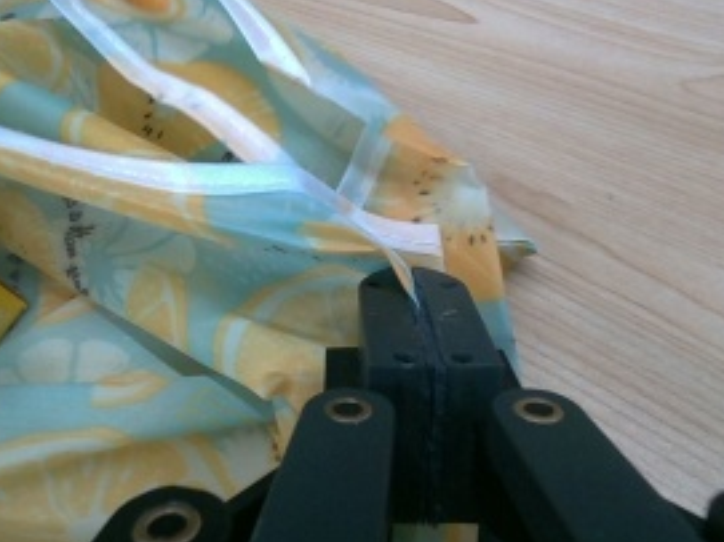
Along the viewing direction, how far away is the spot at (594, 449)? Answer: 2.5 in
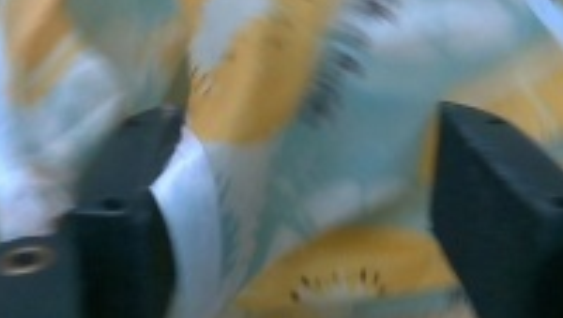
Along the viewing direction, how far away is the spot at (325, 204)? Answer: 4.5 in
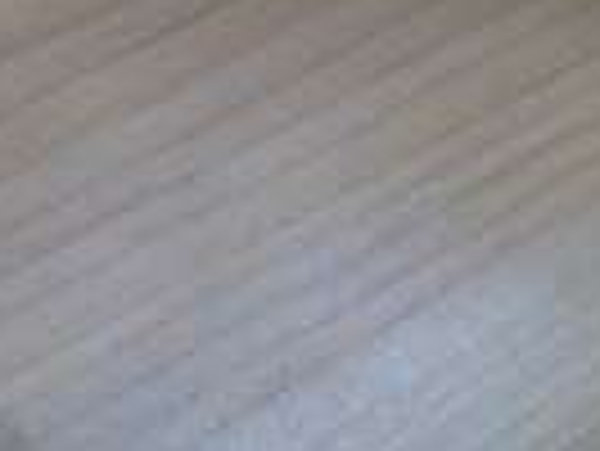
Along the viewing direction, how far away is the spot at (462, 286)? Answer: 6.2 in
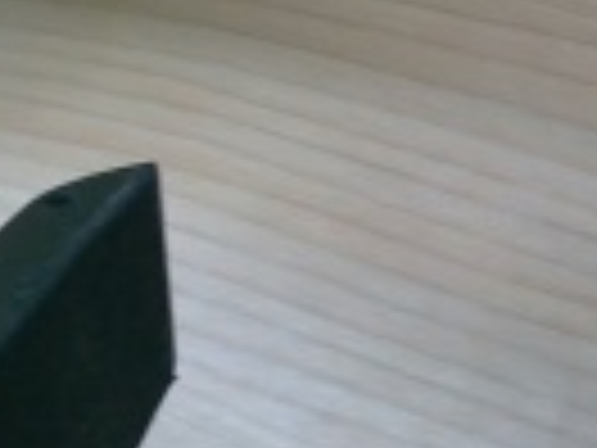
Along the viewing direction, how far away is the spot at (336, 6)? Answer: 7.2 in
